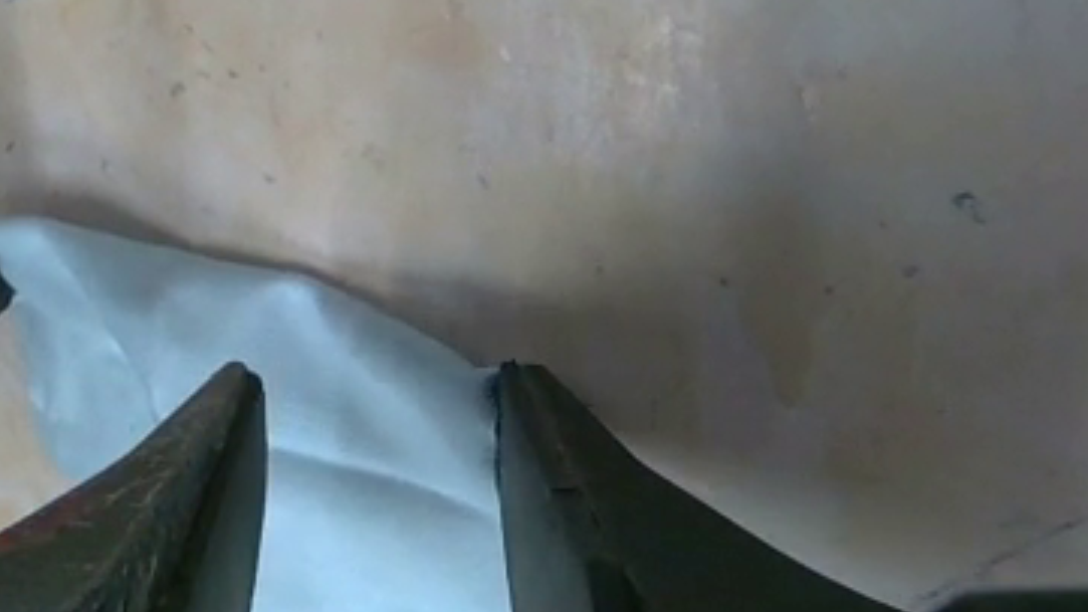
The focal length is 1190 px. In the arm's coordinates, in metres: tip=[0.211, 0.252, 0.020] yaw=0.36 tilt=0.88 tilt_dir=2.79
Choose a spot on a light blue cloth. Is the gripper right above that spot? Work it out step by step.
Light blue cloth: pixel (381, 559)
Spot straight below the gripper: (451, 353)
Gap right in the image ≈ -0.012 m
Gap up in the image ≈ -0.037 m
Image right, in the arm's axes = (cos(yaw), sin(yaw)) = (cos(0.36), sin(0.36)) = (0.936, 0.352)
Image up, in the arm's axes = (-sin(yaw), cos(yaw)) = (-0.352, 0.936)
Move = gap right · image right + gap up · image up = -0.012 · (0.936, 0.352) + (-0.037) · (-0.352, 0.936) = (0.002, -0.039) m
Goal = tip + move = (0.211, 0.252) + (0.002, -0.039) = (0.213, 0.213) m
Distance to move = √(0.002² + (-0.039)²) = 0.039 m
Lined up (within 0.02 m)? 0.039 ≥ 0.02, so no
